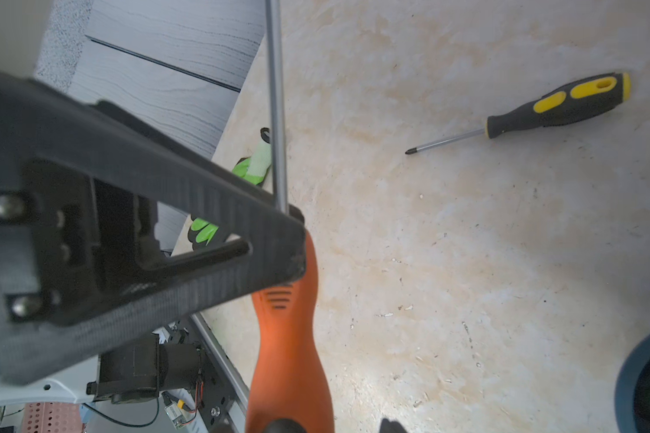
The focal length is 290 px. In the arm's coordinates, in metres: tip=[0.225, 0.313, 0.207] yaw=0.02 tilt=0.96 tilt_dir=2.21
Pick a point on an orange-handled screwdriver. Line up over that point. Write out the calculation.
Orange-handled screwdriver: at (287, 344)
Spot straight below the gripper: (309, 426)
Gap right in the picture ≈ -0.002 m
Gap up in the picture ≈ 0.024 m
Picture right, in the arm's axes = (cos(yaw), sin(yaw)) = (cos(0.02), sin(0.02)) = (1.000, 0.020)
Picture up, in the arm's axes = (-sin(yaw), cos(yaw)) = (-0.020, 1.000)
Move = gap right × picture right + gap up × picture up = -0.002 × (1.000, 0.020) + 0.024 × (-0.020, 1.000) = (-0.002, 0.024) m
Goal = tip + move = (0.225, 0.313) + (-0.002, 0.024) = (0.223, 0.337) m
Length of the move = √((-0.002)² + 0.024²) = 0.024 m
Lined up already (within 0.02 m)? 0.024 ≥ 0.02, so no
